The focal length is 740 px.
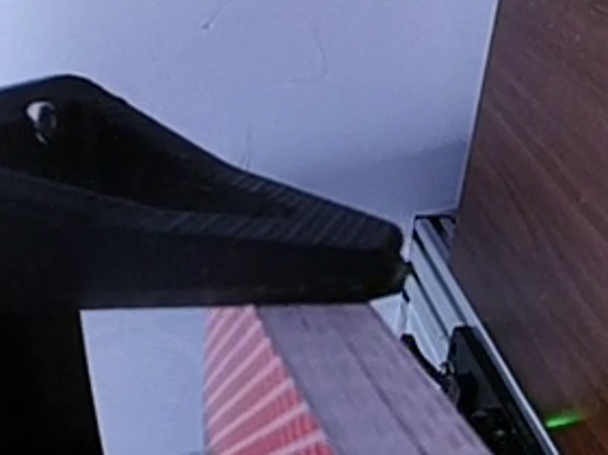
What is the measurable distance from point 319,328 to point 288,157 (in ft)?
1.49

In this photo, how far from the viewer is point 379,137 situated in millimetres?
534

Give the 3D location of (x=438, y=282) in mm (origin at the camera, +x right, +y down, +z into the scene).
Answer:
(100, 41, 542)

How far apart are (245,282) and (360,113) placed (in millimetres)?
445

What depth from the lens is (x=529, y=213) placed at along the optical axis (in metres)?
0.40

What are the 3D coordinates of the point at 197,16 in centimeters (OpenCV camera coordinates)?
(-7.3, -13.9, 47.2)

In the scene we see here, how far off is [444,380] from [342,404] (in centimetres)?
45.2

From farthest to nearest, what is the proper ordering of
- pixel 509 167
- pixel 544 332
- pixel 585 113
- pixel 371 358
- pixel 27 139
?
pixel 509 167, pixel 544 332, pixel 585 113, pixel 27 139, pixel 371 358

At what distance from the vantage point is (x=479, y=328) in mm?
473

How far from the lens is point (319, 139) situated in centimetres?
53.0

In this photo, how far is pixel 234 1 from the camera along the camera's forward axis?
468mm

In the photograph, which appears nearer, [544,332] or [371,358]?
[371,358]

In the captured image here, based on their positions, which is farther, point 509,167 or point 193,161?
point 509,167

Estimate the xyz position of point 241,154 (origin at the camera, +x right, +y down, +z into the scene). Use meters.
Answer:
(-0.046, -0.052, 0.530)

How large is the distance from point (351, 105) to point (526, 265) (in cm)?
18.4

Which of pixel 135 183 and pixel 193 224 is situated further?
pixel 135 183

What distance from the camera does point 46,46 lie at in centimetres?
46.8

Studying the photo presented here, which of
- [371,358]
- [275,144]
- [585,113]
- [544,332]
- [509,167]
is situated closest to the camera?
[371,358]

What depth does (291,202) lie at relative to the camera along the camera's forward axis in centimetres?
10.4

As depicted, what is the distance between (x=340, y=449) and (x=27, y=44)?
46.8 cm

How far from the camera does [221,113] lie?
510mm

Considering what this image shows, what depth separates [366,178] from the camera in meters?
0.55
